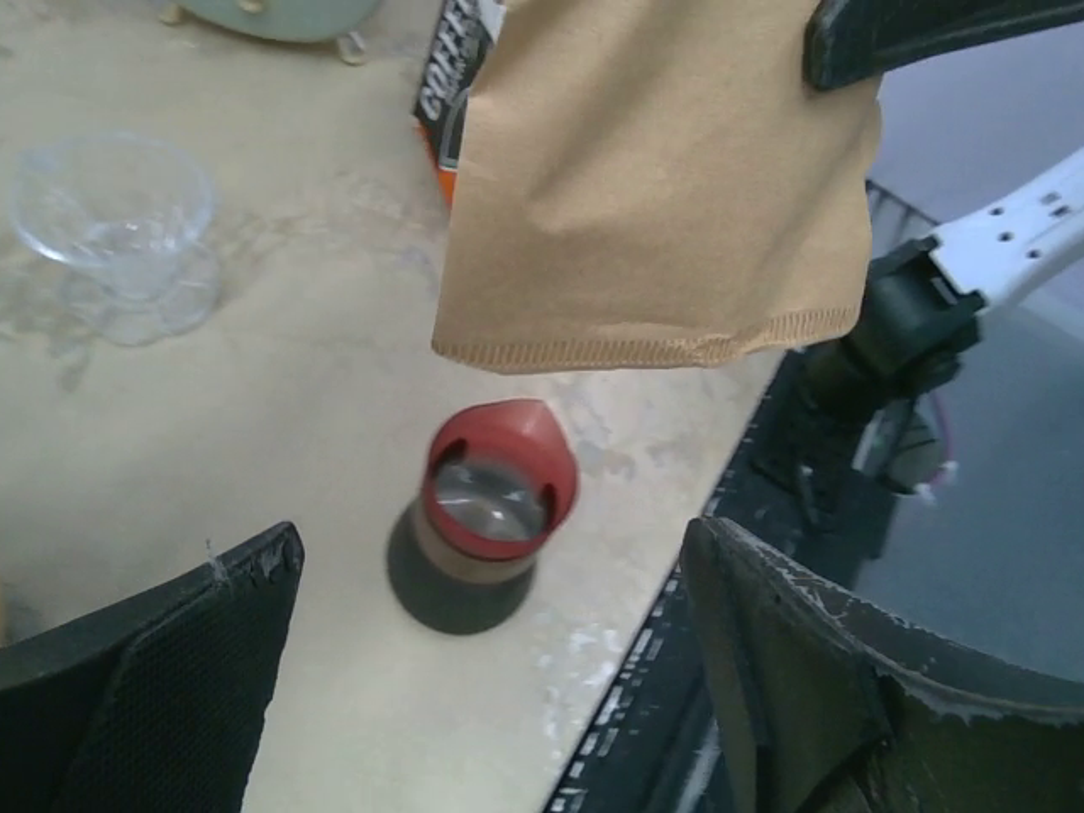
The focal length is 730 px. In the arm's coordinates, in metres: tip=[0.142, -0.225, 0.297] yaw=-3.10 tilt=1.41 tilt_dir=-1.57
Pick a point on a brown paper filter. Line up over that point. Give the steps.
Brown paper filter: at (661, 229)
Spot straight below the gripper: (398, 747)
Offset right in the image ≈ 0.019 m
Offset up in the image ≈ 0.043 m
Image right, in the arm's axes = (cos(yaw), sin(yaw)) = (cos(-3.10), sin(-3.10)) = (-0.999, -0.042)
Image up, in the arm's axes = (-sin(yaw), cos(yaw)) = (0.042, -0.999)
Move = offset right × image right + offset up × image up = 0.019 × (-0.999, -0.042) + 0.043 × (0.042, -0.999) = (-0.017, -0.044) m
Goal = tip + move = (0.142, -0.225) + (-0.017, -0.044) = (0.125, -0.269) m
Length of the move = √((-0.017)² + (-0.044)²) = 0.047 m
Lined up before the move (within 0.02 m)? 0.047 ≥ 0.02, so no
